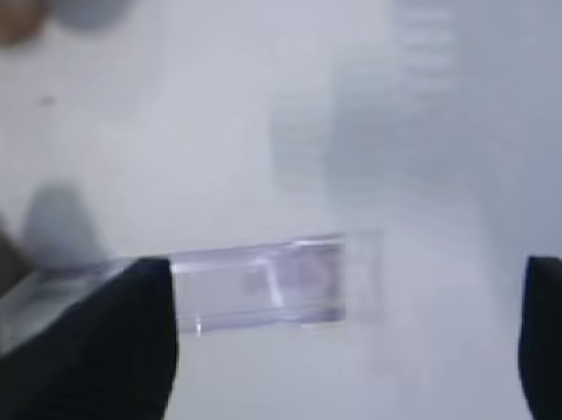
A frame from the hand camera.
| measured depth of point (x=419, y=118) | 270 mm |
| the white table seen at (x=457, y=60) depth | 263 mm |
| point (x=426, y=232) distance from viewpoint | 281 mm |
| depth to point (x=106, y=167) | 284 mm |
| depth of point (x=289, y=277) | 290 mm |
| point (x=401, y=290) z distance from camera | 288 mm |
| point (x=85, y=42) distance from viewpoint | 273 mm |
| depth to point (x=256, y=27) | 266 mm |
